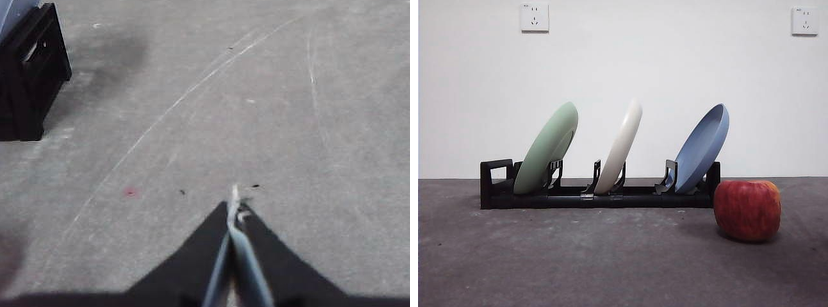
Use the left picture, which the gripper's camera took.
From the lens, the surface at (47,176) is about 0.327 metres away.
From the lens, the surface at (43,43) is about 0.388 metres away.
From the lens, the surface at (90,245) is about 0.273 metres away.
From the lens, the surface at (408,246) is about 0.259 metres away.
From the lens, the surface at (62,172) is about 0.330 metres away.
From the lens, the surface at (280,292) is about 0.080 metres away.
